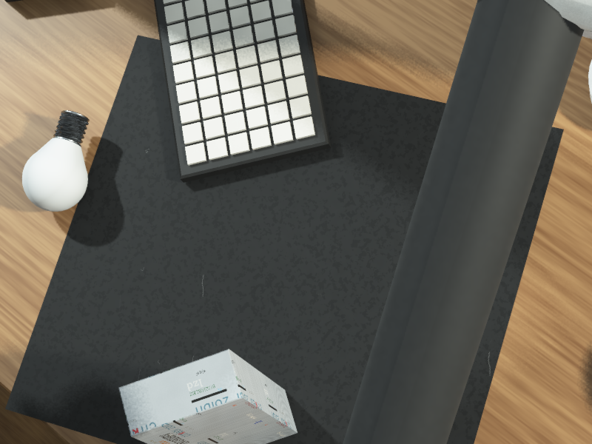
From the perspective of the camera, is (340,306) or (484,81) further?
(340,306)

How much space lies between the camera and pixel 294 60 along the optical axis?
49.56 inches

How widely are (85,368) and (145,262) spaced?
0.10m

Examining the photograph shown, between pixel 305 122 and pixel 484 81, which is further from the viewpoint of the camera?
pixel 305 122

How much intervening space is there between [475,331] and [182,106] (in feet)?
1.81

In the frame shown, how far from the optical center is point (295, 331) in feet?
3.97

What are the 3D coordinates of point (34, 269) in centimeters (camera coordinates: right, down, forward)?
(-22.5, 4.1, 127.9)

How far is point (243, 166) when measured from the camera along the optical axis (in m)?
1.25

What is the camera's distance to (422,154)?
48.34 inches

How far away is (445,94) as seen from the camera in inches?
48.74

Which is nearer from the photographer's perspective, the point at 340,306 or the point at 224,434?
the point at 224,434

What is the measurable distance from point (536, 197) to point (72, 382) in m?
0.41

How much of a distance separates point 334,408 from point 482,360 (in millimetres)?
123

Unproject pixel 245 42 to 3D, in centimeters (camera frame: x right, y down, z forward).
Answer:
(-4.3, -15.4, 127.4)

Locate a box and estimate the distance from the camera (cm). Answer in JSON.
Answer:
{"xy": [208, 405], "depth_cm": 103.1}

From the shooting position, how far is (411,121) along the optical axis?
1238 millimetres

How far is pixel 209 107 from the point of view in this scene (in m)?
1.26

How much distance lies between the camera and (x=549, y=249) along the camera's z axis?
1.18m
